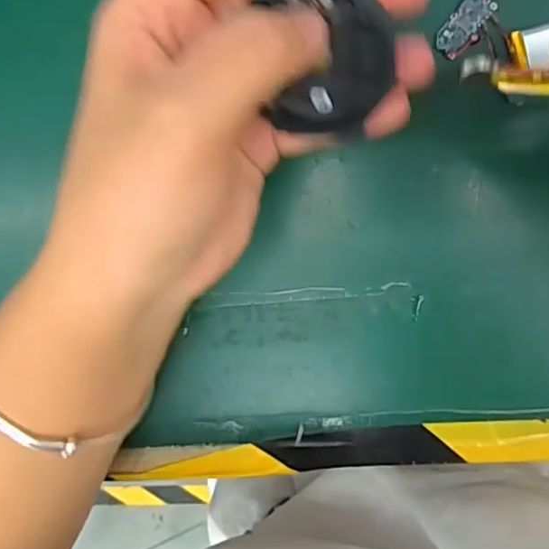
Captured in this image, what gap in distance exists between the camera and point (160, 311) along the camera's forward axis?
7.02 inches

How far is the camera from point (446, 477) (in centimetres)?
27.1

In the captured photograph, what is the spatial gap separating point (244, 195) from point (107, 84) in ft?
0.194

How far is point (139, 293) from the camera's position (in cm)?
15.8

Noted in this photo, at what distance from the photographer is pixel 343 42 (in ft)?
0.480

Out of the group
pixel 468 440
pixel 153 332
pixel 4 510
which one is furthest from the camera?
pixel 468 440

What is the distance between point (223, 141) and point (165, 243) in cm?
3.3

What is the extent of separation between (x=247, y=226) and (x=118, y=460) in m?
0.143

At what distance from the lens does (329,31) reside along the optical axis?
14.4 centimetres

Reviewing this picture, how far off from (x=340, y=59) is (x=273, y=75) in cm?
3.2

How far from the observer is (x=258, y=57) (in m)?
0.125

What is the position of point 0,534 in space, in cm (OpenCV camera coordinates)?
(-9.9, 9.3, 21.5)

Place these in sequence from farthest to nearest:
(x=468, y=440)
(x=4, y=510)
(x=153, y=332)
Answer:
(x=468, y=440), (x=4, y=510), (x=153, y=332)

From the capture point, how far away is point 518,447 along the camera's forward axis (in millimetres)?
232

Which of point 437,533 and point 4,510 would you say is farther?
point 437,533

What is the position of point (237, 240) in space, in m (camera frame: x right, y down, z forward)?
(-0.012, -0.012, 0.185)

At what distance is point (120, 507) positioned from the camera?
1.119 meters

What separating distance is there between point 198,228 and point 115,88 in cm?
4.4

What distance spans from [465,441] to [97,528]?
103.1 centimetres

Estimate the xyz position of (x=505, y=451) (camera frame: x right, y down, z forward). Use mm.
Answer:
(100, 75, 234)

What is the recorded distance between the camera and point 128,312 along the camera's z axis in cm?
16.4

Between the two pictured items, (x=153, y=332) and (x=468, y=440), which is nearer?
(x=153, y=332)
